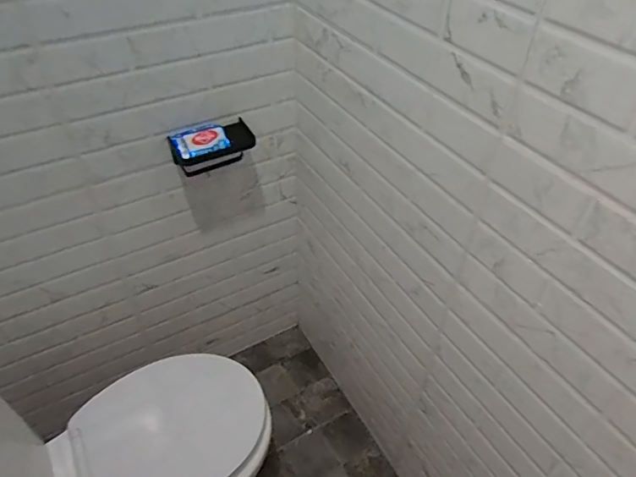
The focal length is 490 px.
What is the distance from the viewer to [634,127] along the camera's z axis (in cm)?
50.6

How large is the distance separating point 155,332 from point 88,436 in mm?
375

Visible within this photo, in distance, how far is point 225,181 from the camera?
117.9 centimetres

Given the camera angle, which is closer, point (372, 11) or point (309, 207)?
point (372, 11)

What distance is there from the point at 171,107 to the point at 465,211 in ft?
2.110

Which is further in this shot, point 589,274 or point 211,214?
point 211,214

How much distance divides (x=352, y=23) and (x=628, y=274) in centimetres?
60.4

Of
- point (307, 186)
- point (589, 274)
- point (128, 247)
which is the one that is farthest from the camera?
point (307, 186)

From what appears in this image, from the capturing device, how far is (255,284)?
1.525 m

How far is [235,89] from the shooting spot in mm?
1076

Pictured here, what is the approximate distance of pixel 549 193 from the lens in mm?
630

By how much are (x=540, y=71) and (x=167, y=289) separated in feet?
3.482

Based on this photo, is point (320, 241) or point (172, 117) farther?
point (320, 241)

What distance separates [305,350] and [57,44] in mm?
1290

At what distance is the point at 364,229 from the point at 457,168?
0.392 m

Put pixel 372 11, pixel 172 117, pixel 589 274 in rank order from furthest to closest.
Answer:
pixel 172 117 → pixel 372 11 → pixel 589 274

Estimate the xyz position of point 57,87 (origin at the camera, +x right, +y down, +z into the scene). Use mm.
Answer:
(-450, -261, 838)

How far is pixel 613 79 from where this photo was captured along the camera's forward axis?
0.507m

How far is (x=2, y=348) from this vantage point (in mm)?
1140

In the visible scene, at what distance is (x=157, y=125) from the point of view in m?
1.033

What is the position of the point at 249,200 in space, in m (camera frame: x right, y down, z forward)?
(-0.183, -0.102, 1.290)

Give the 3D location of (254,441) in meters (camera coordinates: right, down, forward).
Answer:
(-0.141, 0.446, 1.069)

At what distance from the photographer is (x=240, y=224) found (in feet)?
4.366
